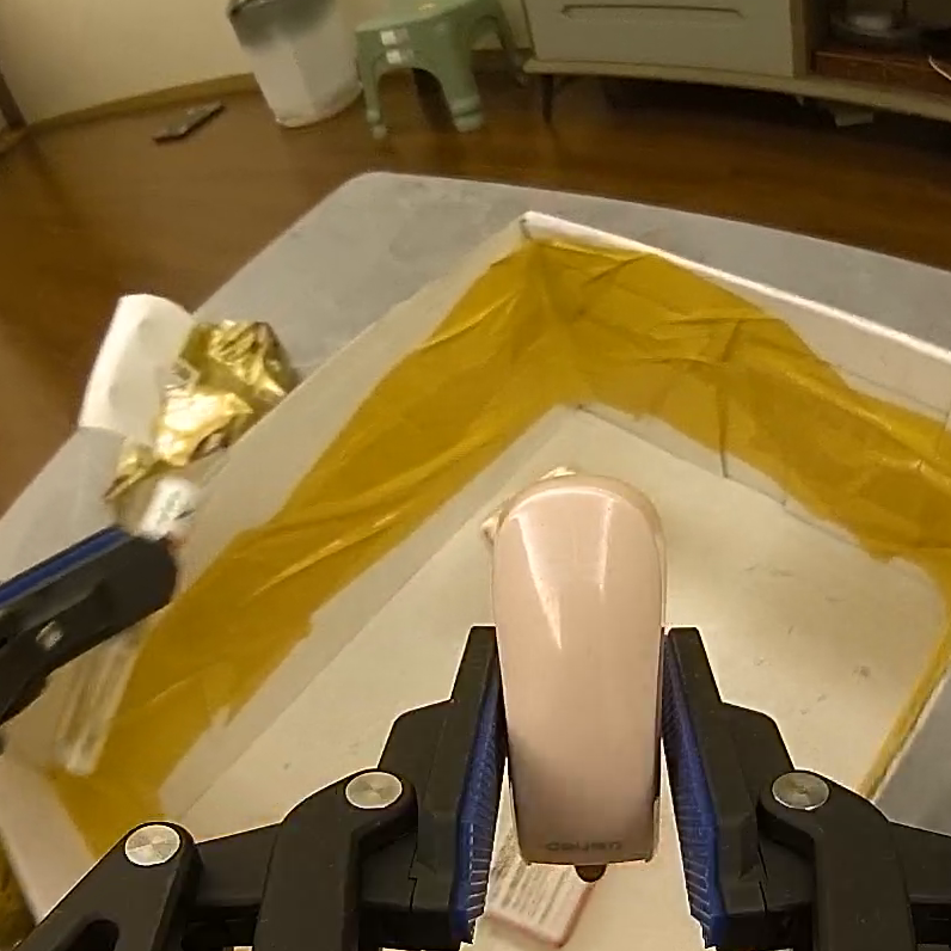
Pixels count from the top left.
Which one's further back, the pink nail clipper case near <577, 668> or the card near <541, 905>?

the card

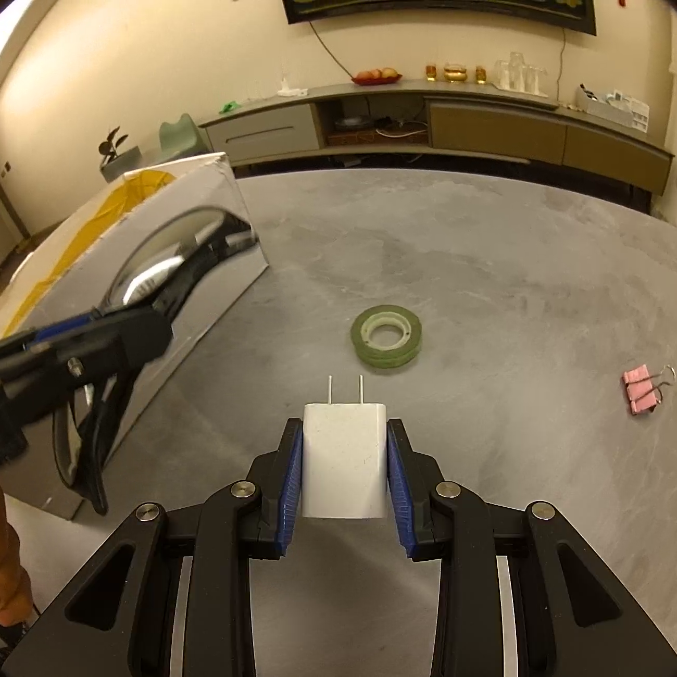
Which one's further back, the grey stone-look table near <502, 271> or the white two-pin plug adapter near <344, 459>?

the grey stone-look table

